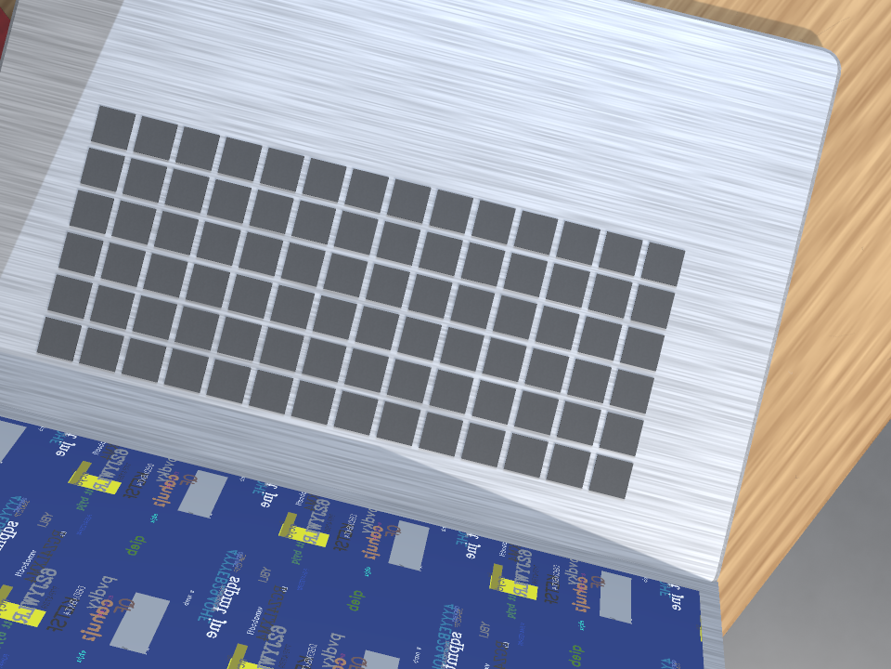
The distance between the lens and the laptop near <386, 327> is 25.8 inches.
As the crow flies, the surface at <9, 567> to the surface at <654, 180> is 12.3 inches.
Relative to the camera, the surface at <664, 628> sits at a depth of 24.2 inches.
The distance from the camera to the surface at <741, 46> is 26.0 inches.
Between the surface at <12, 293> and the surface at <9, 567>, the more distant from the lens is the surface at <12, 293>.
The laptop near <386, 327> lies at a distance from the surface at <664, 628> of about 6.8 inches.
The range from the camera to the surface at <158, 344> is 25.8 inches.
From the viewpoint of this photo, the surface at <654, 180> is 25.9 inches away.
